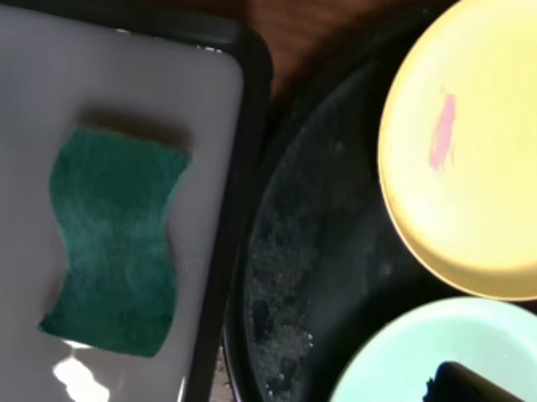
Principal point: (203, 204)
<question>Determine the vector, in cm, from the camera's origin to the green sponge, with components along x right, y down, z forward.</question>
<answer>(-4.5, -1.6, 26.8)</answer>
